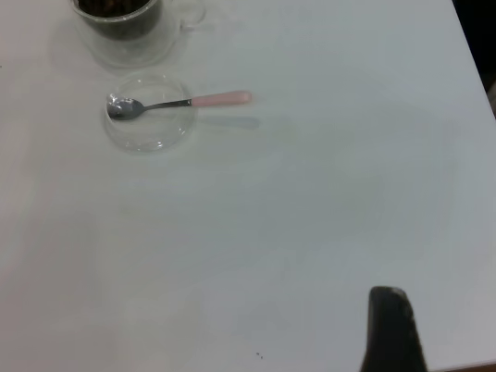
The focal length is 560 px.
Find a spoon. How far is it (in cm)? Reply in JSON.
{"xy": [120, 107], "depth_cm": 54.1}
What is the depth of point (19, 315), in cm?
45.5
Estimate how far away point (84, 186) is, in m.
0.506
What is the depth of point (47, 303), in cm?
45.9
